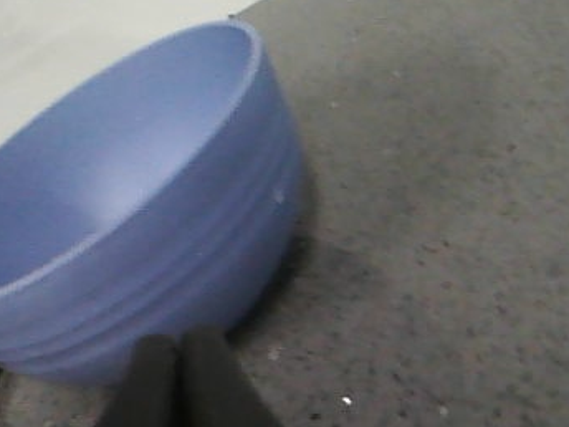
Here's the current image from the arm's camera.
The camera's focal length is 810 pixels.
Q: Say whether the arm needs to shift left or right to align with the blue bowl at (60, 270).
A: left
